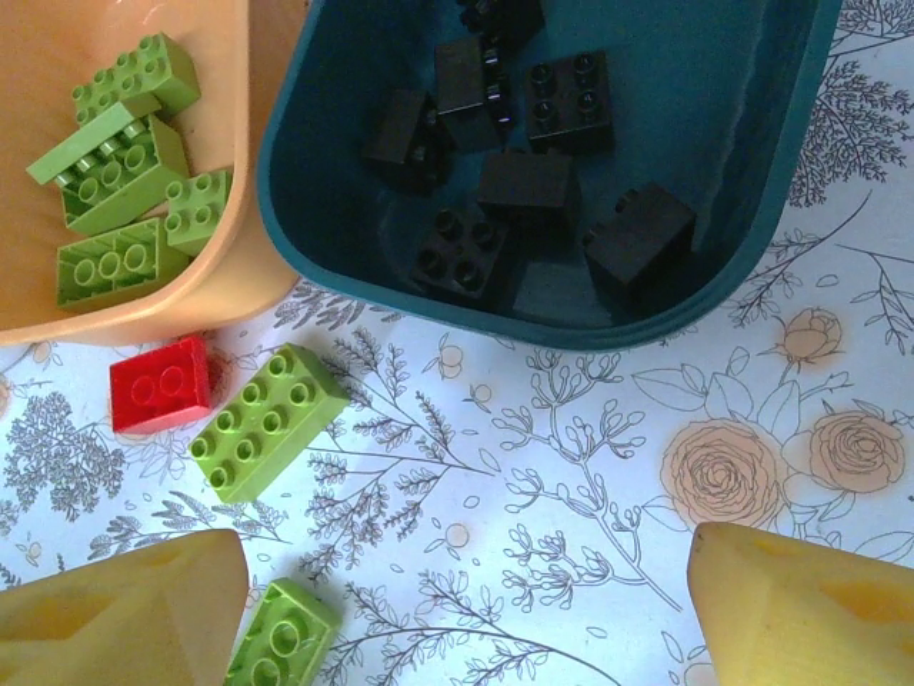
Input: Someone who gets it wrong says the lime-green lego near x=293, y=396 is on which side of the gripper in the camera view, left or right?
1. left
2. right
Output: 2. right
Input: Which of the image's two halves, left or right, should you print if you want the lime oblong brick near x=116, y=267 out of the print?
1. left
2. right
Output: 2. right
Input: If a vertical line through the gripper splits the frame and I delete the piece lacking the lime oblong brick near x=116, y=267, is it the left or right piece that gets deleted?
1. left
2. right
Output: 2. right
